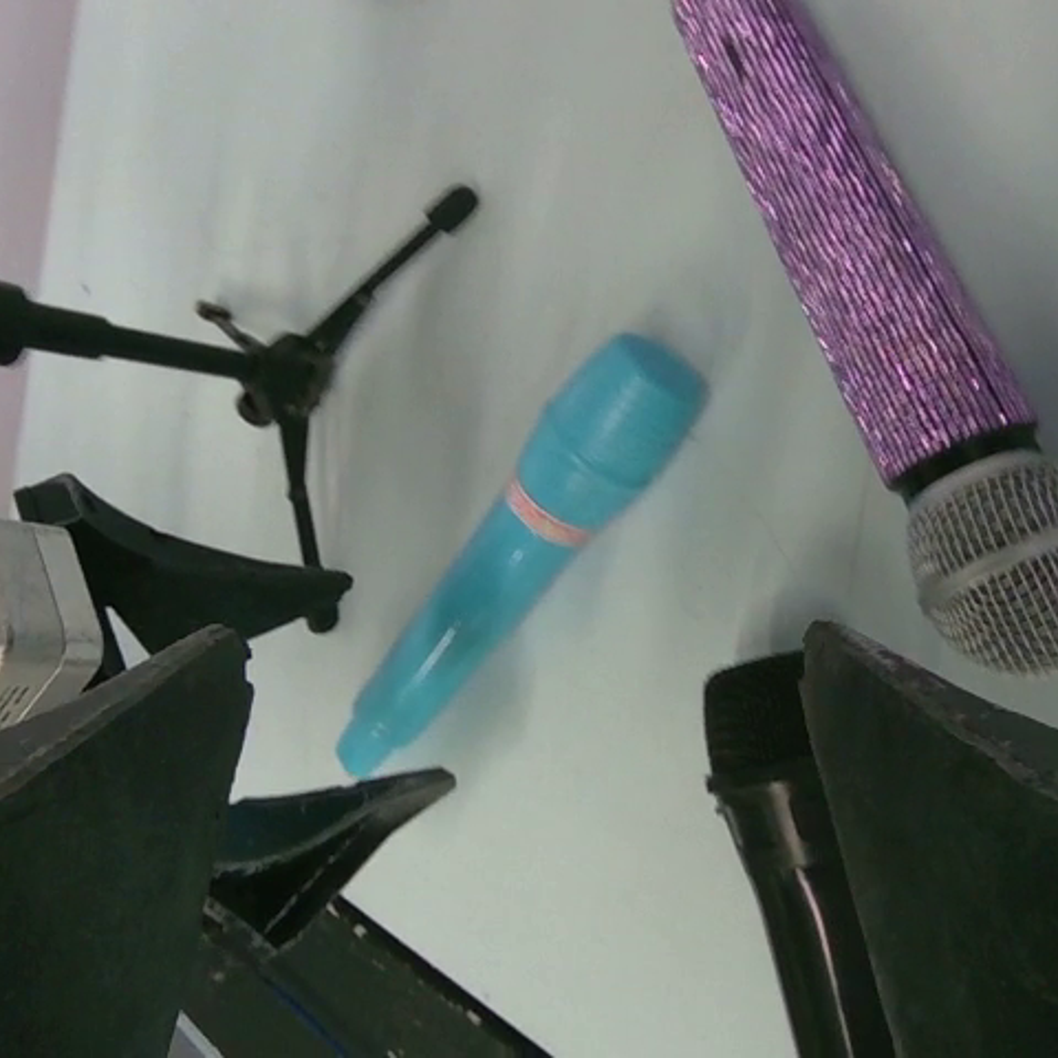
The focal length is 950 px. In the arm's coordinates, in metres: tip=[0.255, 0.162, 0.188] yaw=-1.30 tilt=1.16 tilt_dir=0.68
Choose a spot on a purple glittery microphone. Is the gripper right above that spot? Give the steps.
Purple glittery microphone: at (1023, 567)
Going straight down, the gripper lands at: (928, 640)
Offset right in the picture ≈ 0.039 m
Offset up in the picture ≈ 0.017 m
Picture right, in the arm's axes = (cos(yaw), sin(yaw)) = (cos(-1.30), sin(-1.30)) = (0.267, -0.964)
Picture up, in the arm's axes = (-sin(yaw), cos(yaw)) = (0.964, 0.267)
Move = offset right × picture right + offset up × picture up = 0.039 × (0.267, -0.964) + 0.017 × (0.964, 0.267) = (0.027, -0.033) m
New position = tip + move = (0.255, 0.162) + (0.027, -0.033) = (0.282, 0.129) m
Distance to move = √(0.027² + (-0.033)²) = 0.043 m
Lined up (within 0.02 m)? 0.043 ≥ 0.02, so no
